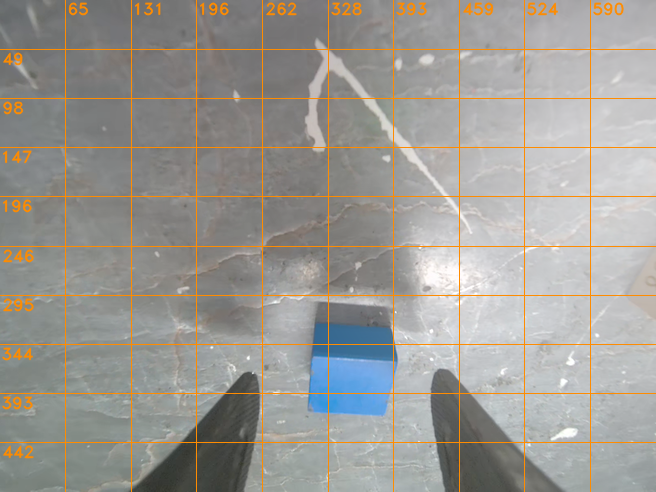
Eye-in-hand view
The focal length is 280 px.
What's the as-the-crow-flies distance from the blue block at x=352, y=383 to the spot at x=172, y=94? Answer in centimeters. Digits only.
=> 10.1
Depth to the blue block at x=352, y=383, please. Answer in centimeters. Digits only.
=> 10.0
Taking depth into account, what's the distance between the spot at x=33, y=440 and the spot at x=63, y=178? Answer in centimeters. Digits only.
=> 13.5
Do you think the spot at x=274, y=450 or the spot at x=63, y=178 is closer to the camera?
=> spot at x=63, y=178
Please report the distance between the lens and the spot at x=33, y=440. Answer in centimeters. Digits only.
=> 14.6
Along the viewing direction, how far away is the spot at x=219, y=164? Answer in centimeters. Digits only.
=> 8.2
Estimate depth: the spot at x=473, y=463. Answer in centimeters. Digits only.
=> 6.3
